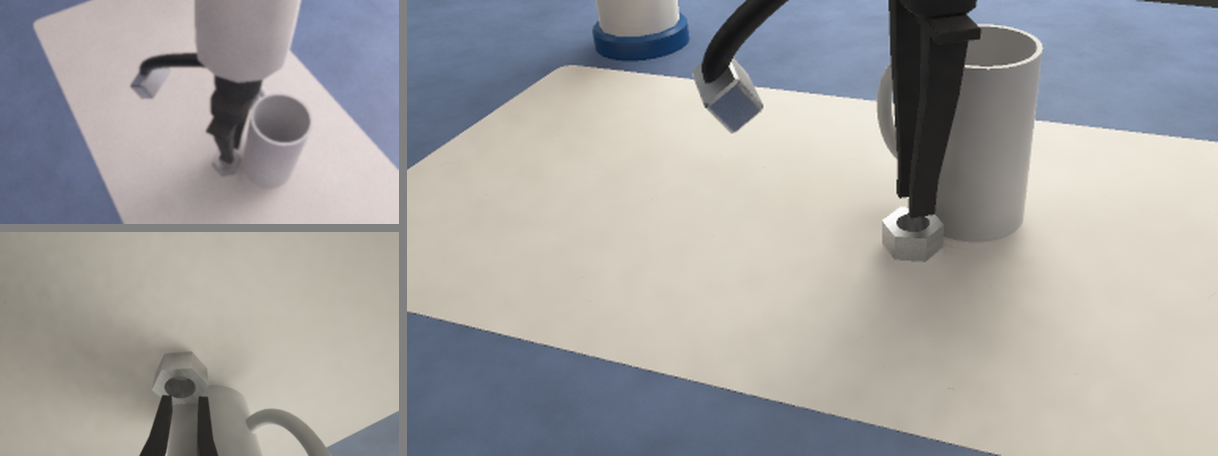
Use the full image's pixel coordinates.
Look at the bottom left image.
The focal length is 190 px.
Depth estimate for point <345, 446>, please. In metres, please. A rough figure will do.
Estimated at 0.21 m.
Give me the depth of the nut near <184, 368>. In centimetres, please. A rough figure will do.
About 12 cm from the camera.
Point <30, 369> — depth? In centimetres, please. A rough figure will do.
Close to 13 cm.
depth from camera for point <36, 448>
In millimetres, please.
Roughly 191 mm.
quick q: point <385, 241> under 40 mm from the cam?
no
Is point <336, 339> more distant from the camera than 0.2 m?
no
